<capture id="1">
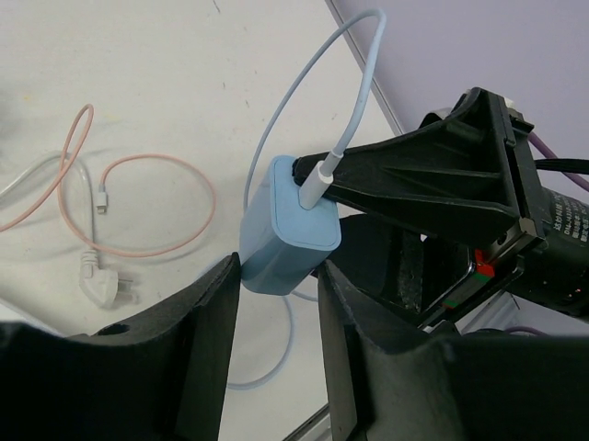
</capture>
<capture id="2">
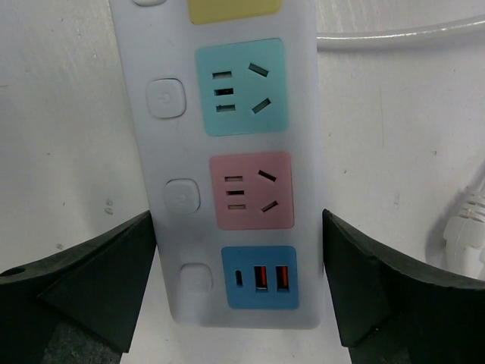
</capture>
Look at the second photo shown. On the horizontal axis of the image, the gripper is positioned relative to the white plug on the left.
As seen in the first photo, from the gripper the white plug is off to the left.
